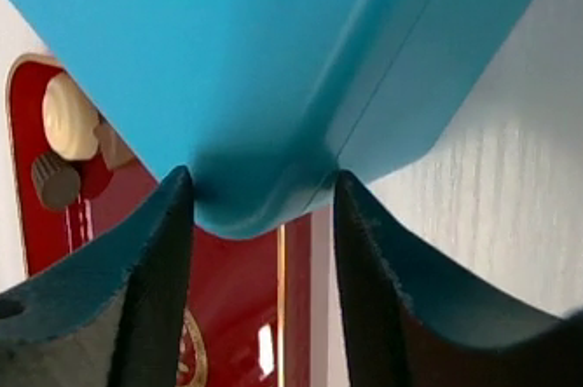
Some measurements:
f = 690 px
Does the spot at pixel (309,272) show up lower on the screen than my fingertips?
yes

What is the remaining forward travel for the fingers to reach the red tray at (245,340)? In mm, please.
13

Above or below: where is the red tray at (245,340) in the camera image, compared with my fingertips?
below

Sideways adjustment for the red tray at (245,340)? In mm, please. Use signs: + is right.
-9

